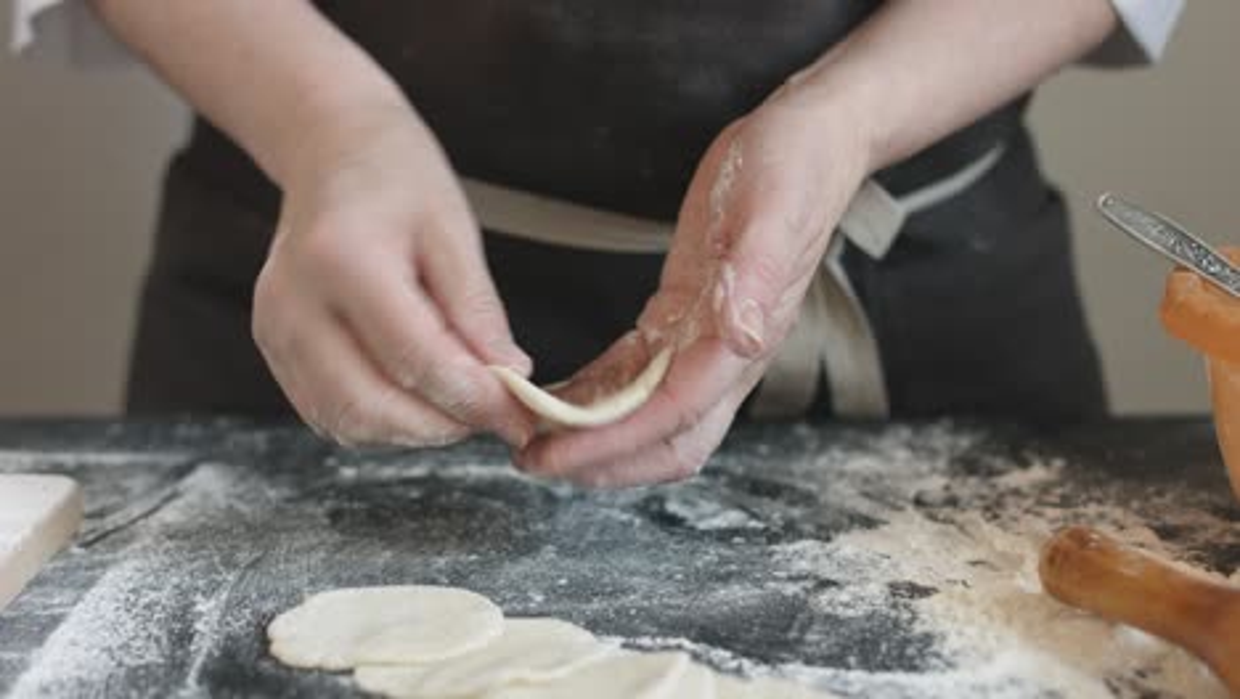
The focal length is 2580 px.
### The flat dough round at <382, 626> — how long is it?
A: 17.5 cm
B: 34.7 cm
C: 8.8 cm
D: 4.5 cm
C

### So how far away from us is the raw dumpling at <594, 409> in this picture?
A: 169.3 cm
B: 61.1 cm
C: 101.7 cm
C

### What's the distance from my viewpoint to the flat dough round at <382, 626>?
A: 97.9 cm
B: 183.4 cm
A

